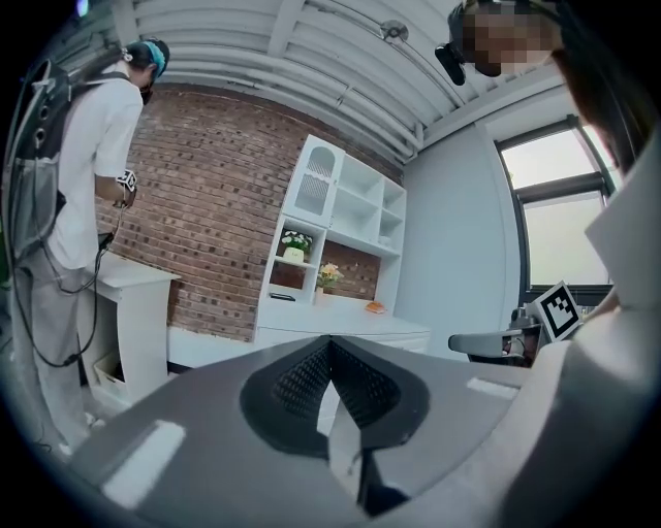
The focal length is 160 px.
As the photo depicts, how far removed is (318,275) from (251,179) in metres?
0.90

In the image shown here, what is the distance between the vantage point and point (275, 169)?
1.13 m

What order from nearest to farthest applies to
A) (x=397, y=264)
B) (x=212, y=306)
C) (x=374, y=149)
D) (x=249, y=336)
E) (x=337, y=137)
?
(x=212, y=306), (x=249, y=336), (x=397, y=264), (x=337, y=137), (x=374, y=149)

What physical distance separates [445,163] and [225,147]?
2.11 m

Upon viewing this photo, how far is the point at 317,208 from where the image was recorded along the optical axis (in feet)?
3.10

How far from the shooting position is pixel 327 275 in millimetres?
991

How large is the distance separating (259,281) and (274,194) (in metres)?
0.68

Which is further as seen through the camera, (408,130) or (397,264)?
(408,130)

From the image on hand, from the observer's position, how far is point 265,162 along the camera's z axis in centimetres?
109.9

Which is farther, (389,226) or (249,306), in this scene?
(389,226)

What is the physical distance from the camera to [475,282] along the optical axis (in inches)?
35.89

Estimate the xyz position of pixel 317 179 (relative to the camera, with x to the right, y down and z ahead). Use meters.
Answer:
(-0.085, -0.532, 0.945)

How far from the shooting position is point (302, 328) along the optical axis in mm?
532

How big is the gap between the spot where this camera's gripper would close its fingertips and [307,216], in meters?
0.87

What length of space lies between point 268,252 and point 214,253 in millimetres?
384

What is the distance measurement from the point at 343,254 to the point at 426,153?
5.607 ft

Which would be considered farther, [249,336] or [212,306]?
[249,336]

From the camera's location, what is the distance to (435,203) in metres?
1.36

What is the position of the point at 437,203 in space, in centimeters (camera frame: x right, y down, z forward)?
(107.1, -58.3, 133.7)

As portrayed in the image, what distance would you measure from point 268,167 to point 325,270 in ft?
3.15

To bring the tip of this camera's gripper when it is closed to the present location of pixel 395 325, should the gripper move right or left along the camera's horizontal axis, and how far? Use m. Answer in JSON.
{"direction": "right", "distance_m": 0.380}

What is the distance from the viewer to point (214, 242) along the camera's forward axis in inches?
37.03

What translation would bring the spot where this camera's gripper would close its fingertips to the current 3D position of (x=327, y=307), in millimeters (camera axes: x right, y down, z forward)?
(-26, 258, 908)

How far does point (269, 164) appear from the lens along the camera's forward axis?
3.641 ft

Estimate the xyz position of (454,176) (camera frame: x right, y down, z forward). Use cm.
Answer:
(122.7, -83.9, 118.7)

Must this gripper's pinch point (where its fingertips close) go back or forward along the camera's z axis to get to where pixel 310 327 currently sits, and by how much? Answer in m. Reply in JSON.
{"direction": "forward", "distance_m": 0.445}

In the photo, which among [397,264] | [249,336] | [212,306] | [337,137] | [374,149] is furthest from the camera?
[374,149]
